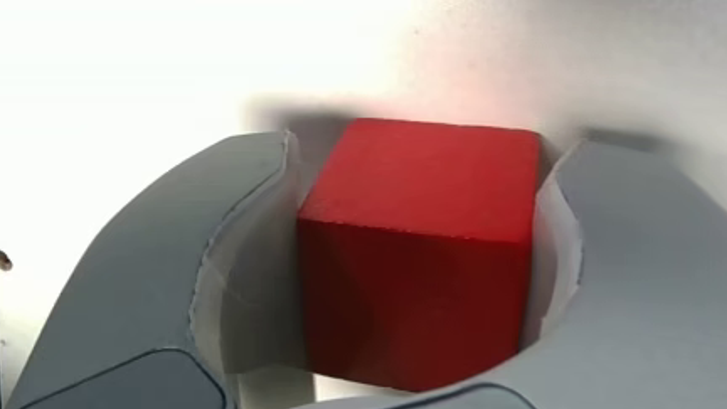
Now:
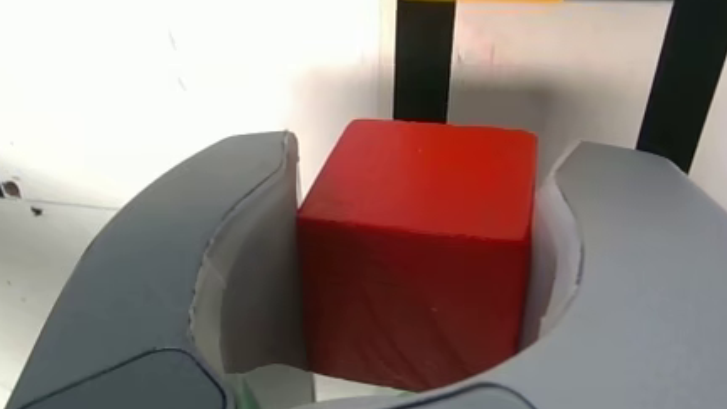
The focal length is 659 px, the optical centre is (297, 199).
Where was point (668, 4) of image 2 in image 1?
out of view
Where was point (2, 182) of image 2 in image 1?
out of view
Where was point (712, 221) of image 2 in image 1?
on the gripper
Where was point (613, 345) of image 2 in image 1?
on the gripper
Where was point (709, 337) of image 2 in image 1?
on the gripper
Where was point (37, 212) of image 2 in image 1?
out of view
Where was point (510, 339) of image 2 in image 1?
on the gripper
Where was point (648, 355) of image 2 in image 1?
on the gripper
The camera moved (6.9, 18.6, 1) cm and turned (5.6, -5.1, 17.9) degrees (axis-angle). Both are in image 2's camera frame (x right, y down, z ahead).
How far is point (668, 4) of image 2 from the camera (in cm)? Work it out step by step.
Match in image 1: out of view, so can't triangulate
Estimated depth ≈ 18.8 cm
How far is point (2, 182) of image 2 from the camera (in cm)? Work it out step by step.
Match in image 1: out of view, so can't triangulate
Estimated depth ≈ 28.5 cm
